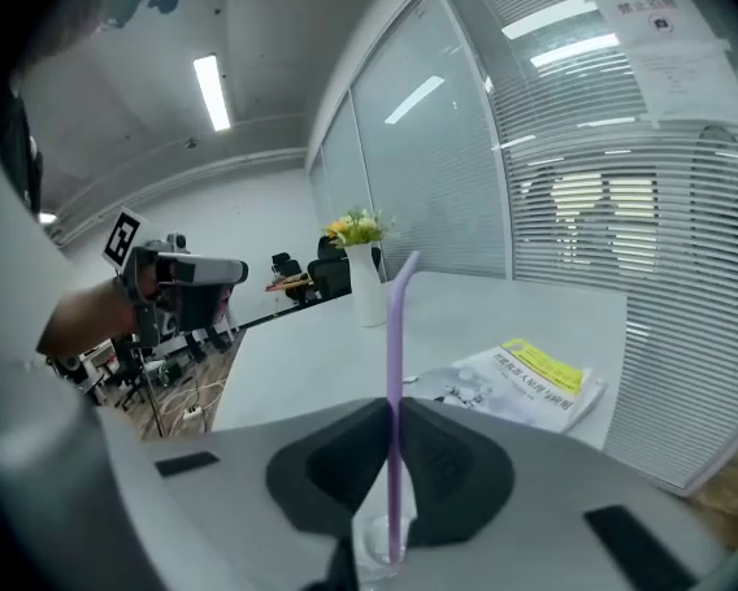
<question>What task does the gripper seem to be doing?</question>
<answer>It seems to be putting a purple straw into a clear cup or taking it out.</answer>
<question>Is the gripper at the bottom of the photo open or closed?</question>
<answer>Closed on a purple straw</answer>
<question>Range to the yellow-and-white booklet near [522, 385]? (Unit: meters) Roughly is fine. Reply in plain English.</question>
<answer>Judging by eye, the yellow-and-white booklet near [522, 385] is 0.2 m from the camera.</answer>
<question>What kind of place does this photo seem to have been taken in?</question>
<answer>It looks like an office or lab room with a white table beside a glass partition with blinds.</answer>
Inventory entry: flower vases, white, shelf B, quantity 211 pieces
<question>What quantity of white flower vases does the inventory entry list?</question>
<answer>The entry lists 211 pieces.</answer>
<question>Is the spot at [468, 311] nearer the camera than the spot at [308, 192] is?</question>
<answer>yes</answer>
<question>Depth of the spot at [354, 165] minus depth of the spot at [242, 382]? (Unit: meters) Roughly is fine. Reply in plain English.</question>
<answer>Behind the spot at [242, 382], at a greater camera distance, sits the spot at [354, 165], by 1.2 m.</answer>
